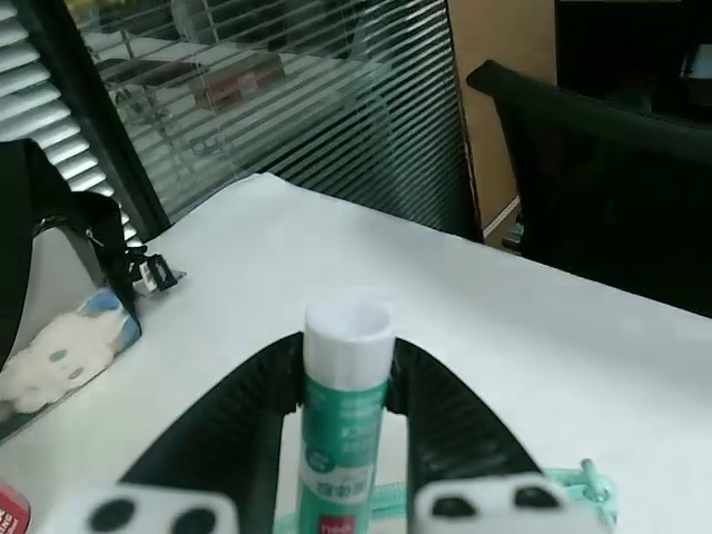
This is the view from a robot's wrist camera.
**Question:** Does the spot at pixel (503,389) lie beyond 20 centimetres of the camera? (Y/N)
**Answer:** Y

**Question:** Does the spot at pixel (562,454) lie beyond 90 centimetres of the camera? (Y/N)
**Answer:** N

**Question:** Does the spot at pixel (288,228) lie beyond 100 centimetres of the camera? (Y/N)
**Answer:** N

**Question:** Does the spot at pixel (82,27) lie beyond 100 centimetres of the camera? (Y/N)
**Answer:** N

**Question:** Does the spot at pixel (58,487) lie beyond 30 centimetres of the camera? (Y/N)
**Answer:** Y

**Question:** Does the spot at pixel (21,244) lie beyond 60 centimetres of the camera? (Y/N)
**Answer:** N

